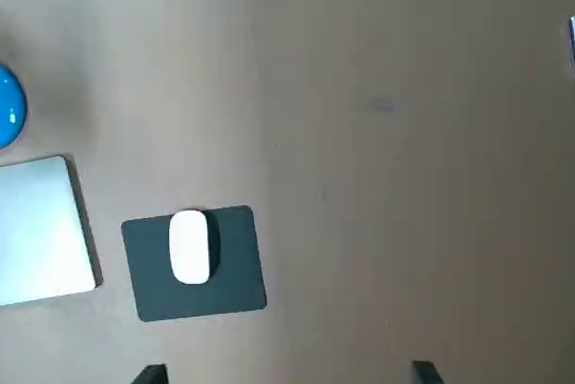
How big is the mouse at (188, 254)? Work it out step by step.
Actual size ≈ 11.3 cm
Edge pixels: (187, 210), (190, 284)
Size in pixels = √((190 − 187)² + (284 − 210)²) = 74 px
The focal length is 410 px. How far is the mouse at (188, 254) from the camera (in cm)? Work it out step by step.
Depth = focal length × actual size / size in pixels = 410 × 11.3 / 74 = 62.6 cm
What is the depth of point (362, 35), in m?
0.57
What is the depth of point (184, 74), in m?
0.59
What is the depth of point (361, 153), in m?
0.60
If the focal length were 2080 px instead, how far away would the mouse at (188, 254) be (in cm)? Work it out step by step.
Depth = focal length × actual size / size in pixels = 2080 × 11.3 / 74 = 317.6 cm
